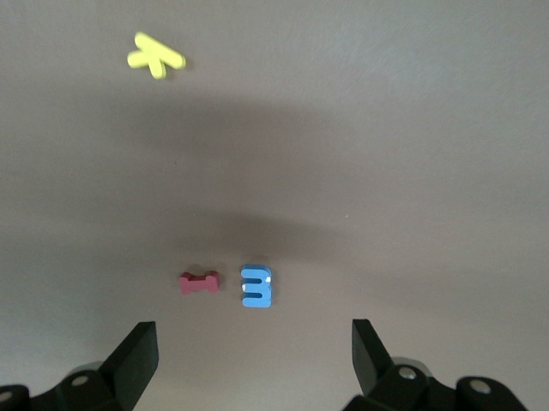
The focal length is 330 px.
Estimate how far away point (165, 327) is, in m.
0.299
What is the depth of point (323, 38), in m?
0.213
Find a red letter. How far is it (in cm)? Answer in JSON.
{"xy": [198, 282], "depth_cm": 27.2}
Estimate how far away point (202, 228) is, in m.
0.264
